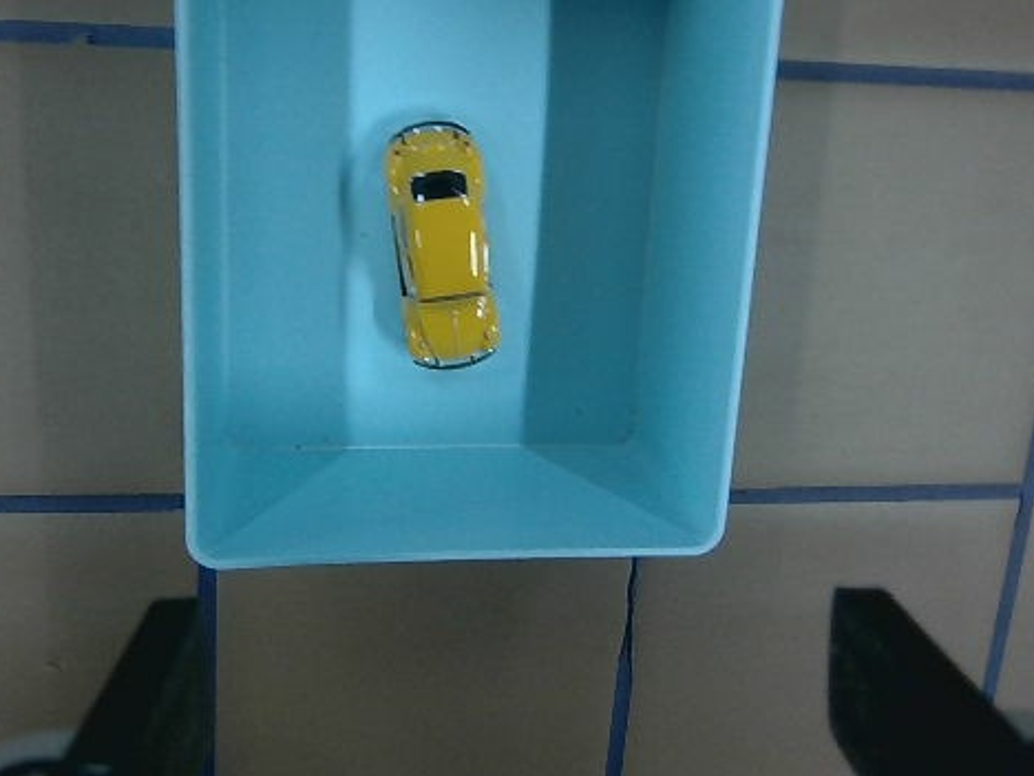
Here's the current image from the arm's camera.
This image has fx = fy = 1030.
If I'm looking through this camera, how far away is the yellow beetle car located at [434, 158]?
48.9 centimeters.
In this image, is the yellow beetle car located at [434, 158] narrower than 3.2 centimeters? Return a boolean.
False
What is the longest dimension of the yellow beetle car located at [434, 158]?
12.2 centimeters.
